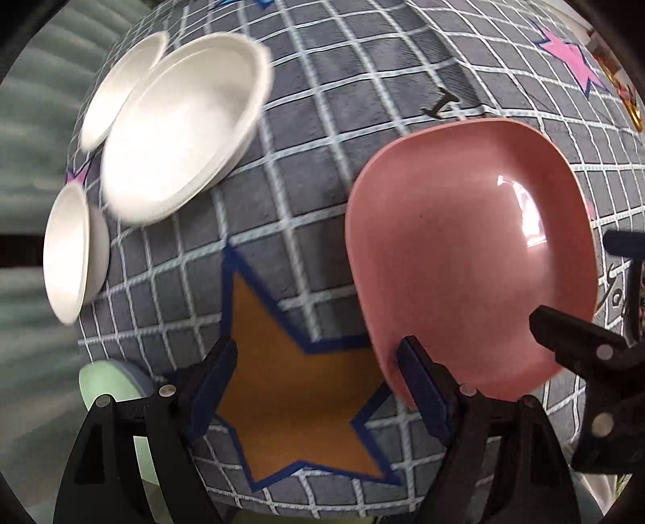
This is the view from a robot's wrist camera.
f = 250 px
At which pixel can you see the grey checked tablecloth, and how far away, in mm?
(306, 194), 135 mm
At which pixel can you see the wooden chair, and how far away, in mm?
Not in this picture
